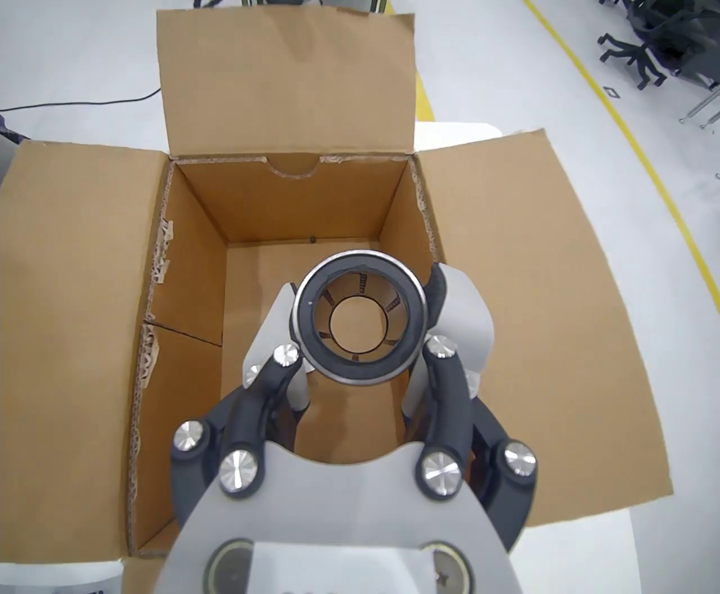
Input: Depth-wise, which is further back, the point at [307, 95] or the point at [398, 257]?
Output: The point at [398, 257].
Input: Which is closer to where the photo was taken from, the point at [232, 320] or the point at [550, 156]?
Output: I'd say the point at [550, 156].
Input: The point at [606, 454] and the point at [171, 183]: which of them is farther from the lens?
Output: The point at [171, 183] is further away.
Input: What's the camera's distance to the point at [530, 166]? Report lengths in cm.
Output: Its depth is about 22.6 cm.
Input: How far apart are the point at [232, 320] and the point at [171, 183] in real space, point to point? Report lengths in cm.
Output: Somewhere around 17.4 cm.
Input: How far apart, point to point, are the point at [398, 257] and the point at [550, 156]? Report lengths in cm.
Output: Straight line: 17.2 cm.
